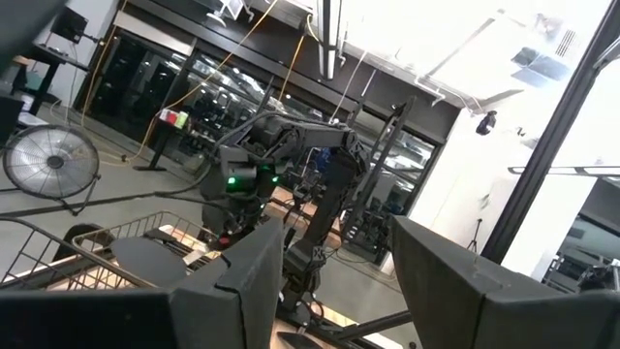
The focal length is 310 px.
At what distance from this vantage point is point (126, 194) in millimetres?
3142

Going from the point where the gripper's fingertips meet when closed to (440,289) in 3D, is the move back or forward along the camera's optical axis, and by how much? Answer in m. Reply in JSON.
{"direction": "back", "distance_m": 0.036}

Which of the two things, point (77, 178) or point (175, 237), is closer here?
point (175, 237)

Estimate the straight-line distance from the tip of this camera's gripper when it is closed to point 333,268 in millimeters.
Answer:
3821

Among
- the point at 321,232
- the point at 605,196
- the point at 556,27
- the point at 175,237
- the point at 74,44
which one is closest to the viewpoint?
the point at 321,232

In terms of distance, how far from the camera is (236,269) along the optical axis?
68 mm

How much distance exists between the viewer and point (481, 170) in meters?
4.29

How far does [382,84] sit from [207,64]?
2650 mm

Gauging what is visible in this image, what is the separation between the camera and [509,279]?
6.3 cm

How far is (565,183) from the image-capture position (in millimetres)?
3531

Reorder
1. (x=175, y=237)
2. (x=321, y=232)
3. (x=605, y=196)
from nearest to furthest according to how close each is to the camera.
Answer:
1. (x=321, y=232)
2. (x=175, y=237)
3. (x=605, y=196)

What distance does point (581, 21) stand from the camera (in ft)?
8.03

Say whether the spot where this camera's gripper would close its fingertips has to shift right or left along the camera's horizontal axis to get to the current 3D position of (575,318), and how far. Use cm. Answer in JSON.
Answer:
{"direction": "right", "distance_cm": 2.5}

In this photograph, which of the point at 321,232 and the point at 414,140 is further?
the point at 414,140

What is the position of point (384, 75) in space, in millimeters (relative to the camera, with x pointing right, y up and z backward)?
(1080, 1540, -4703)

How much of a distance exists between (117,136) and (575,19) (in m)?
5.53

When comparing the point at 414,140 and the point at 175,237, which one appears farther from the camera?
the point at 414,140

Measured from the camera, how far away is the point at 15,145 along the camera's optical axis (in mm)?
2205

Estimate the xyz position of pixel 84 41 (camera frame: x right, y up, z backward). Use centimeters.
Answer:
(-268.0, 160.7, -365.2)

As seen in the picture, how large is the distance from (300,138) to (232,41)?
4.78m

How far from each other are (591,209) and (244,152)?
523.8 centimetres

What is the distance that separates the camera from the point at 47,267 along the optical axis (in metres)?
0.49

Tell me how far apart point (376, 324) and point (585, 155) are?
3.73 meters

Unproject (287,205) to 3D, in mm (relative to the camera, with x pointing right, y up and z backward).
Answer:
(-163, -178, -2054)

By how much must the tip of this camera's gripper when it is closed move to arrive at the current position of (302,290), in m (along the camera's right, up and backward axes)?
(-0.032, -0.243, -0.619)

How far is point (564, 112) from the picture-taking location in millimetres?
673

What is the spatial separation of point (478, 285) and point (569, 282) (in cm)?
477.8
